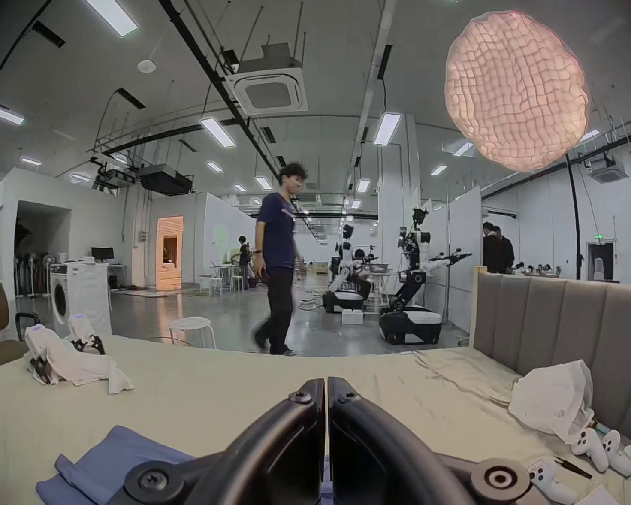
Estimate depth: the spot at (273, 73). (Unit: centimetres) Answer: 259.3 centimetres
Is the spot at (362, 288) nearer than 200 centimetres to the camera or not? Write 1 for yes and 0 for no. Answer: 0
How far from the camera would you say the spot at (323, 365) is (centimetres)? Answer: 85.4 centimetres
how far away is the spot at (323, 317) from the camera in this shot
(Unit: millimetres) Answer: 3803 millimetres
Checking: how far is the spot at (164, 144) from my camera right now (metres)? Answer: 5.973 metres
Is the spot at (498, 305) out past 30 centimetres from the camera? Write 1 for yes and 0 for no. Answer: 1
